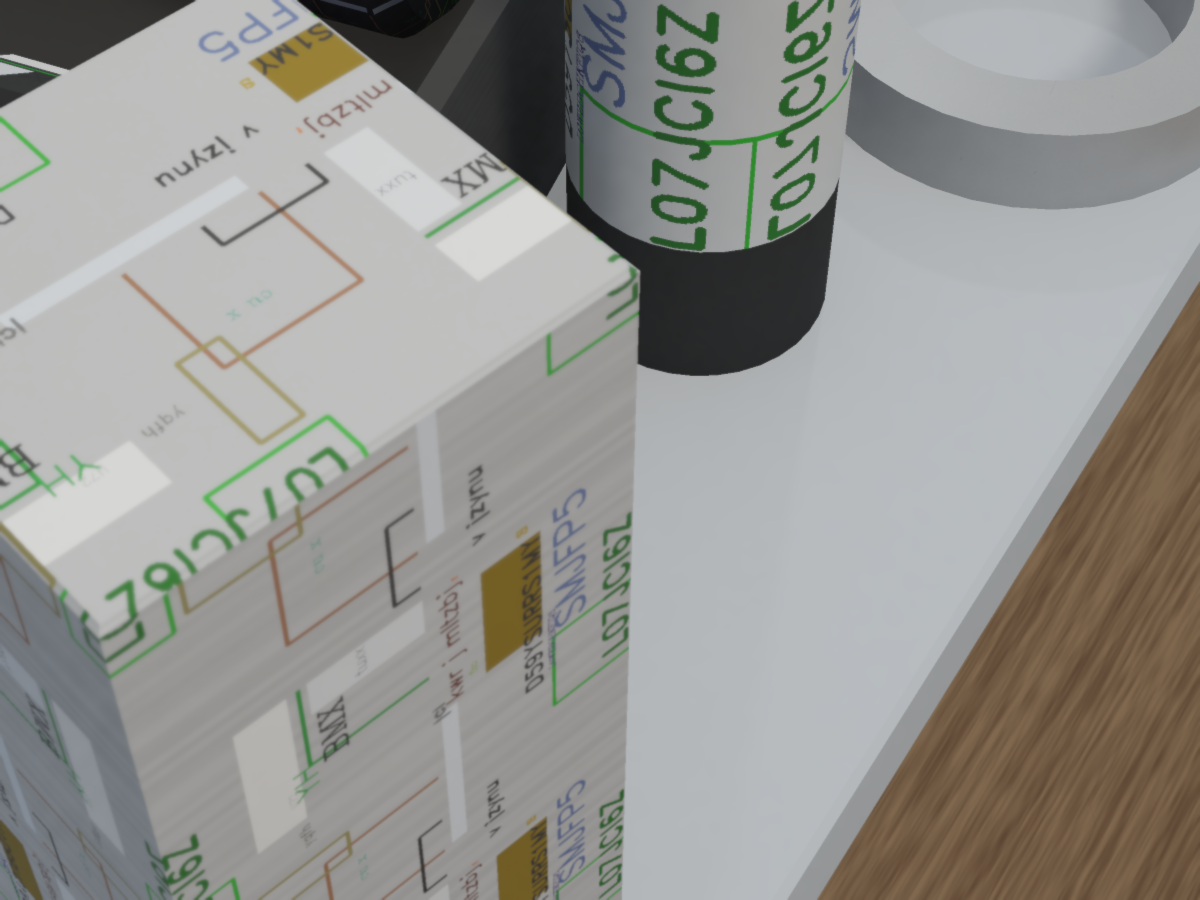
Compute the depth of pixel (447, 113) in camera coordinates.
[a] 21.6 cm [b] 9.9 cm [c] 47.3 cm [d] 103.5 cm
[c]
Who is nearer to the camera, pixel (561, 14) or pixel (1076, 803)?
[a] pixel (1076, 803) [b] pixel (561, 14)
[b]
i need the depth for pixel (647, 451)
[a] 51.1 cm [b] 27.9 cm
[a]
